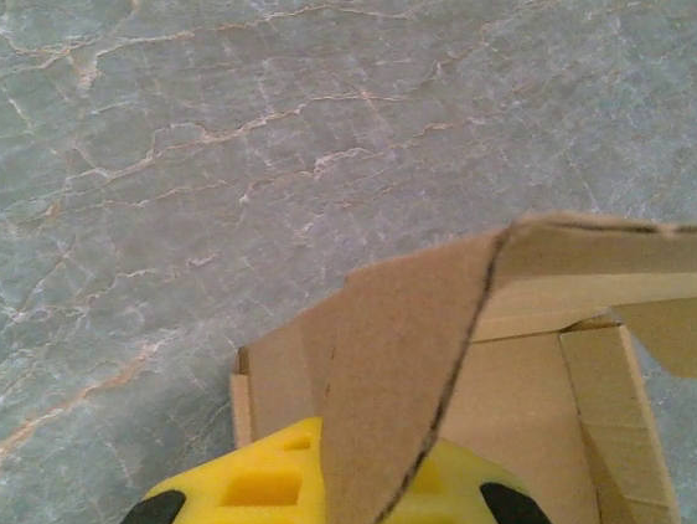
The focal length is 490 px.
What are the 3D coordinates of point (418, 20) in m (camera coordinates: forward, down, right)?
(0.356, -0.178, 0.052)

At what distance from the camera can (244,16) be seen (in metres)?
0.306

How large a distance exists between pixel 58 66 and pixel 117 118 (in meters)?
0.043

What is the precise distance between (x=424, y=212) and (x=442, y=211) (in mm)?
12

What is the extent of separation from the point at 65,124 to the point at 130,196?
2.06 inches

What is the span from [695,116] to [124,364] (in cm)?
48.7

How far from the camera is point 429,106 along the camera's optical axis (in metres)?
0.334

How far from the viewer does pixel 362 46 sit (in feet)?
1.084

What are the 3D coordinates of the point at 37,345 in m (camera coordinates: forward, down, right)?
(0.215, 0.038, -0.141)

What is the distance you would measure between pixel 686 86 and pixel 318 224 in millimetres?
381

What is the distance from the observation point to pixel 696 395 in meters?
0.335

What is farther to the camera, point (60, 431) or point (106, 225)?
point (106, 225)

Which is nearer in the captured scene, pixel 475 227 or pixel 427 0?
pixel 475 227

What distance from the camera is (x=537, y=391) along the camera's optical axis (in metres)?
0.258

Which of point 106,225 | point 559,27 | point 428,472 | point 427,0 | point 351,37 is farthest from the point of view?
point 559,27

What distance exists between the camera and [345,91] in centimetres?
31.4

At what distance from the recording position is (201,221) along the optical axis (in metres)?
0.257

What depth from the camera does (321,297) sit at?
0.878 feet

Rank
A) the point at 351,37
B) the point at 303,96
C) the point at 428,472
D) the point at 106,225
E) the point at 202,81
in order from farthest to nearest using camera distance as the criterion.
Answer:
the point at 351,37
the point at 303,96
the point at 202,81
the point at 106,225
the point at 428,472

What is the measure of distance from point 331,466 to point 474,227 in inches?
10.45

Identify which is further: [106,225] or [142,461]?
[106,225]

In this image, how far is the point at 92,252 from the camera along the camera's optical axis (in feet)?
0.769

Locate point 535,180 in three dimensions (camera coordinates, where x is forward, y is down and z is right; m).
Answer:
(0.345, -0.057, 0.131)
